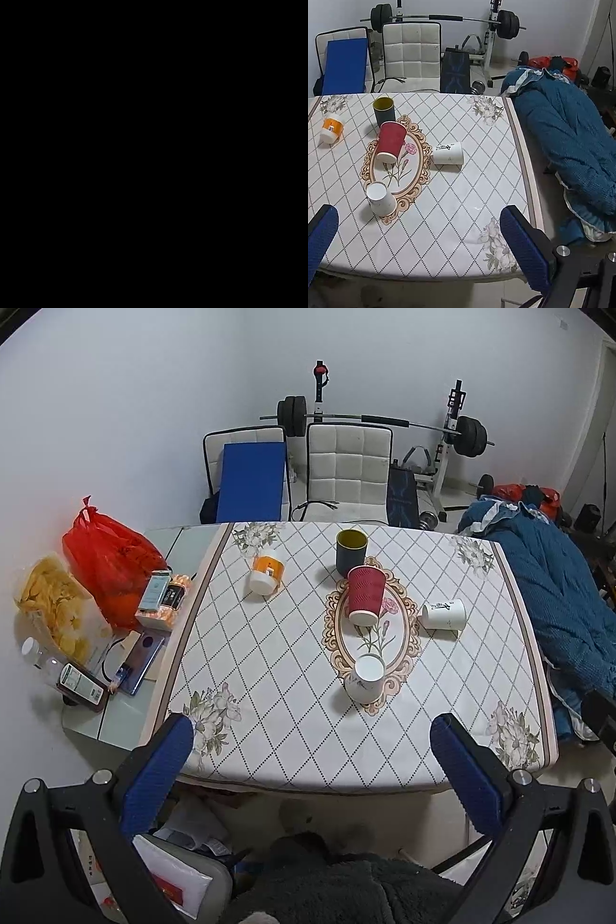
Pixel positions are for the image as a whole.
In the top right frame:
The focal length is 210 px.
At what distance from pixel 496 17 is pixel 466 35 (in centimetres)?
47.4

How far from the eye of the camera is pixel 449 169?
0.645 meters

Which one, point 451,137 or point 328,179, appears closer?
point 328,179

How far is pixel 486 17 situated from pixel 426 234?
7.630 ft

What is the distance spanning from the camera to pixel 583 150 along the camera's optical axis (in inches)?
47.62

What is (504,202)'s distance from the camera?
606 millimetres

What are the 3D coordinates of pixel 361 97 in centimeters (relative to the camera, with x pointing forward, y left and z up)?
(78.5, 42.3, 24.4)

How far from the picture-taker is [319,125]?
2.180 feet

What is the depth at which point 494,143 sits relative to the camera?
28.92 inches

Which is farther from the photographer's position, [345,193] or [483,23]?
[483,23]

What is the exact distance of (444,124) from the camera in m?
0.754

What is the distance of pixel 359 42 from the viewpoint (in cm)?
103.5

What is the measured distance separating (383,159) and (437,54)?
3.090 feet

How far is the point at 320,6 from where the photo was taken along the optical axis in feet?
2.982

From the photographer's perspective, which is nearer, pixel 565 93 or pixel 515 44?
pixel 565 93

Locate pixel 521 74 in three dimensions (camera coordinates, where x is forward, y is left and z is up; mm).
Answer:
(1771, -579, 725)

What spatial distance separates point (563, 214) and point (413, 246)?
127.6cm
